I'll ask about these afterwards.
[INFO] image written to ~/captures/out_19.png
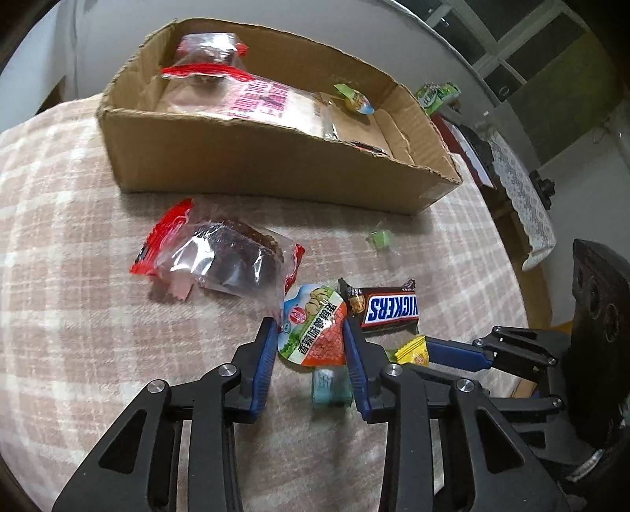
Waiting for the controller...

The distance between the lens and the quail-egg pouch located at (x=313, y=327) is 11.6 centimetres.
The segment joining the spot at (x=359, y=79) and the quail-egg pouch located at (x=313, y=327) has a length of 26.4 centimetres.
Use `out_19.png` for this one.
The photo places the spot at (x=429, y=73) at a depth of 56.1 centimetres.
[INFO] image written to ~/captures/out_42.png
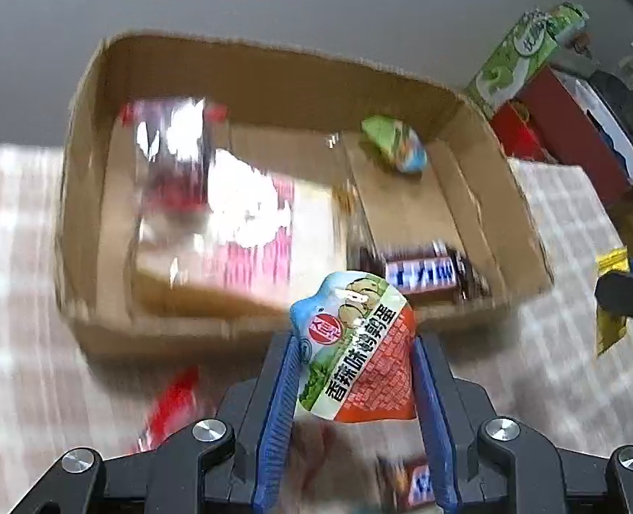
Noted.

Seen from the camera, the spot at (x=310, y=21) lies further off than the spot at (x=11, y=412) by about 49.4 centimetres.
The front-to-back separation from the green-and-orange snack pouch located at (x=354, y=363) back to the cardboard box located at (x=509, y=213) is 15.6 centimetres.
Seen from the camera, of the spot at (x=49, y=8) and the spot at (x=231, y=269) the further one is the spot at (x=49, y=8).
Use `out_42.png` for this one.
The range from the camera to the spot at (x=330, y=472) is 20.3 centimetres.
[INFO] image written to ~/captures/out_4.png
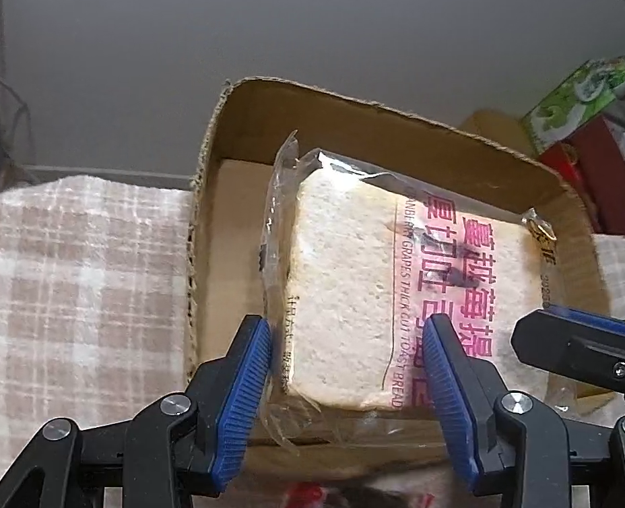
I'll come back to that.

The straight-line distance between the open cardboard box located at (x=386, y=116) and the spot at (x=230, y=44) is 47.7 centimetres.
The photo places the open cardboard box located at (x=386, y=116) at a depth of 21.1 centimetres.
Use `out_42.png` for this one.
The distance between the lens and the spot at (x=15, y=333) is 17.8 centimetres.
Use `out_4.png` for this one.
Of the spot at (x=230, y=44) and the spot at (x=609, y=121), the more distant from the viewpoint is the spot at (x=609, y=121).
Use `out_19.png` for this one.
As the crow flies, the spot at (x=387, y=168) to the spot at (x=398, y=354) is 11.4 centimetres.
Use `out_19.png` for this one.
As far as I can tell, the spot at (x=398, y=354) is 13.6 centimetres from the camera.
